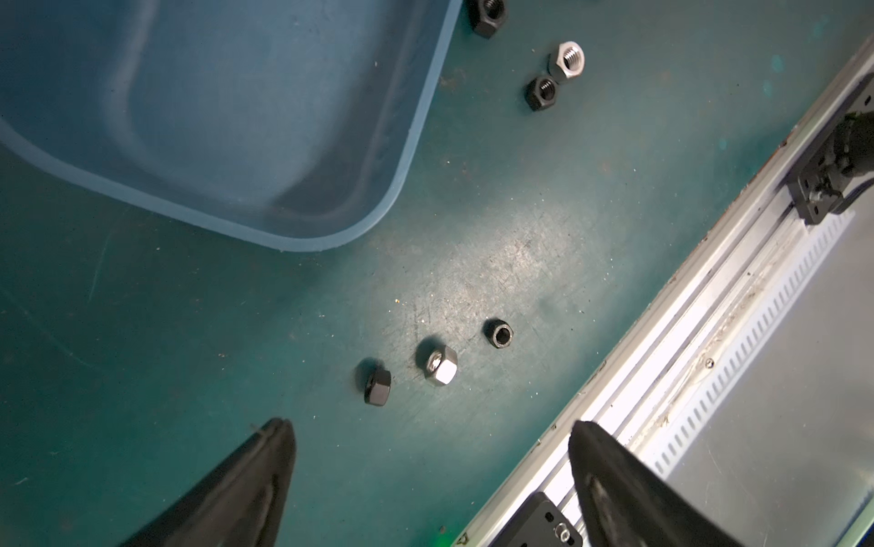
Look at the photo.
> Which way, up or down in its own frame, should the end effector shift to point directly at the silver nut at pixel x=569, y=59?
In the tool frame, the vertical direction toward the silver nut at pixel x=569, y=59 is up.
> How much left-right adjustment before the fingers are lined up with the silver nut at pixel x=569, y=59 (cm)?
From here, 10.8 centimetres to the right.
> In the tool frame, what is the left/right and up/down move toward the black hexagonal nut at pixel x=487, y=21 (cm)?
Go 3.8 centimetres to the right and 13.3 centimetres up.
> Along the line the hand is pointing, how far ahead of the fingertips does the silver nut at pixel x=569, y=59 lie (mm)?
It's 220 millimetres.
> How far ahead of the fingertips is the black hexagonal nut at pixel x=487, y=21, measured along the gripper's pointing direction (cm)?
Approximately 19.4 centimetres.
